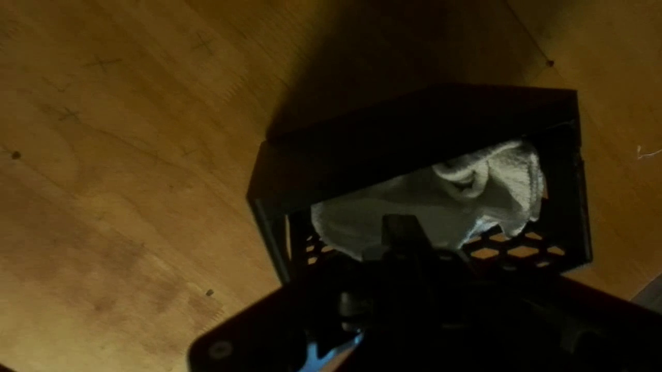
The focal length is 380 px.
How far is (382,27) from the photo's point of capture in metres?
0.26

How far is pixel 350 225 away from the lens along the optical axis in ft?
0.62

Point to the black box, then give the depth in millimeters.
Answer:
(373, 155), 149 millimeters

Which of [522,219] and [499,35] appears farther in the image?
[499,35]

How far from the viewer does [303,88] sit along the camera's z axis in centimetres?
26.2

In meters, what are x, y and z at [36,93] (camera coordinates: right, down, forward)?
(-0.188, -0.061, 0.242)

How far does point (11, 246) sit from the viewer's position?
26.8 cm

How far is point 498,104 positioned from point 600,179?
0.21 meters

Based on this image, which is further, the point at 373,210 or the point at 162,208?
the point at 162,208

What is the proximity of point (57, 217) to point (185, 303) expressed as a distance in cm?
10.9

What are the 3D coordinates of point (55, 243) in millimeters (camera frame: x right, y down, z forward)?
(-198, 40, 271)

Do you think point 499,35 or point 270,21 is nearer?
point 270,21

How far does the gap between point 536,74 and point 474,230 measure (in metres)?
0.16

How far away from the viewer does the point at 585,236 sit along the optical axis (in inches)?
6.50

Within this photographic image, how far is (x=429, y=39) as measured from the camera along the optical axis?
0.26 metres

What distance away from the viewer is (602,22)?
275 mm

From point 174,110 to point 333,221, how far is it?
0.468ft

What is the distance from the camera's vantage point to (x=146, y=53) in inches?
9.59
